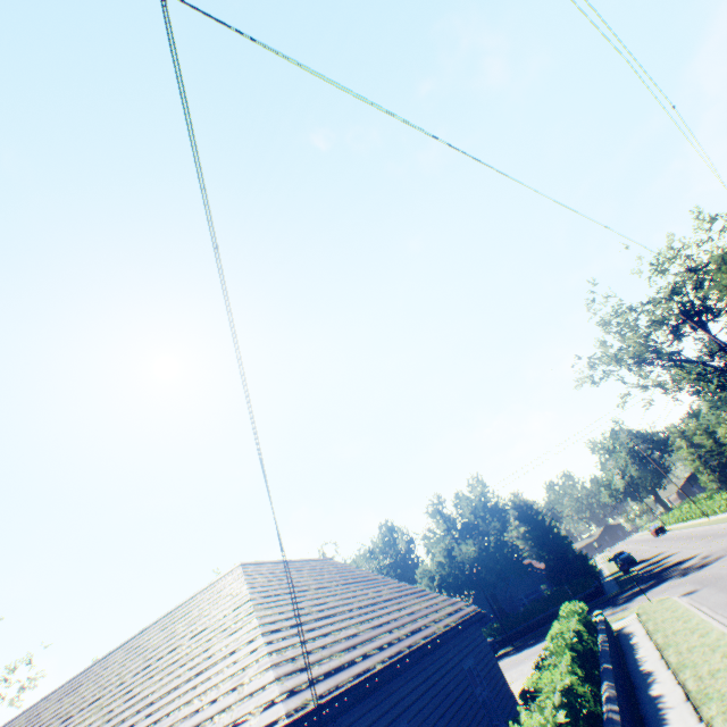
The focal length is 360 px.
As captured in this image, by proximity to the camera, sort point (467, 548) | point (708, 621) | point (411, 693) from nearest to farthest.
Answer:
point (411, 693) → point (708, 621) → point (467, 548)

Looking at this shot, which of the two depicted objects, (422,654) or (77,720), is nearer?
(422,654)

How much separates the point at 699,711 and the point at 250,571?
38.0 feet

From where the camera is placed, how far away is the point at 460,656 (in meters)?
10.3

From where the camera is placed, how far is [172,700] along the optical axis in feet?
24.3

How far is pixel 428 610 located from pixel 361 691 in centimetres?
646

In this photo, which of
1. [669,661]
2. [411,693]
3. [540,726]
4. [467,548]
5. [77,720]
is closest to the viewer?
[540,726]

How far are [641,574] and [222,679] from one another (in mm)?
38530

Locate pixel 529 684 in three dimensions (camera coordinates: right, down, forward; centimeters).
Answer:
(386, 745, 844)

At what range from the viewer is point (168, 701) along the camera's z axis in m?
7.46

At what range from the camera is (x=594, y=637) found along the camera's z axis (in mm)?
14672

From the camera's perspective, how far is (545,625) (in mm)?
31531

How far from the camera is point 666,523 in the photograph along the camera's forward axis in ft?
232

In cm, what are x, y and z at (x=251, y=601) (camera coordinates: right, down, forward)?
(-278, 592, 904)

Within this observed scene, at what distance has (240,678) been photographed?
6.42m

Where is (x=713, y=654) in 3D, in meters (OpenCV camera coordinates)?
(9.58, 7.97, 9.94)

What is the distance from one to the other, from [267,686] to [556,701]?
5658mm

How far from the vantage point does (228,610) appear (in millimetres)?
9523

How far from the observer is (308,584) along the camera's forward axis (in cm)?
1166

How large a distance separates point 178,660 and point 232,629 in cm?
196

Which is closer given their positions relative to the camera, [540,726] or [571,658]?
[540,726]

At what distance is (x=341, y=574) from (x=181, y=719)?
8.08m

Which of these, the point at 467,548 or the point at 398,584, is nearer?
the point at 398,584
